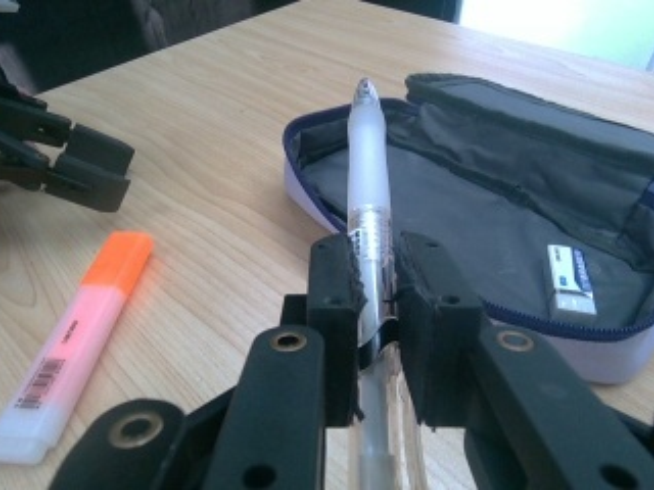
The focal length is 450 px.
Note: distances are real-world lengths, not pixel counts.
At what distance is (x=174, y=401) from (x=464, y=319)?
0.163 meters

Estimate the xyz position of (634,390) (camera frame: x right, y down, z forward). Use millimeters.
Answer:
(133, 63, 188)

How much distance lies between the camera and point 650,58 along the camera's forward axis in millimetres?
1432

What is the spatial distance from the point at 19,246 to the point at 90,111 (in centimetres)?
17.2

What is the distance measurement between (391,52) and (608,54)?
4.695ft

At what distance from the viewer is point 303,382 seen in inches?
2.39

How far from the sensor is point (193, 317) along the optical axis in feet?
0.749

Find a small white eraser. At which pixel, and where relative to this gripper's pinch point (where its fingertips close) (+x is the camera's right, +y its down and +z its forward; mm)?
(571, 278), offset (106, 10, 98)

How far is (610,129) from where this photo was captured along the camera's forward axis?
0.282 metres

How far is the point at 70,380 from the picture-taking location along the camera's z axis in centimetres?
19.2

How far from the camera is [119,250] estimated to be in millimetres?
243

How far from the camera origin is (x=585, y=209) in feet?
0.825

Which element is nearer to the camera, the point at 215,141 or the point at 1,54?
the point at 215,141

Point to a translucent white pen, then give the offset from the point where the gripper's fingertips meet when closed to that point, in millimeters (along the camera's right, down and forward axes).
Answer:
(368, 194), offset (0, -19, 2)

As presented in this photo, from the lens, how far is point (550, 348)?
0.220 feet

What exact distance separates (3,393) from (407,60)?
415 millimetres

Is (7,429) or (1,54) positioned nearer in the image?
(7,429)

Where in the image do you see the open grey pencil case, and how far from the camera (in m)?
[520, 194], 0.267 m

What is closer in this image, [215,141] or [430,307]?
[430,307]

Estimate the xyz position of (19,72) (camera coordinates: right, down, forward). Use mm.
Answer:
(-685, -385, 996)
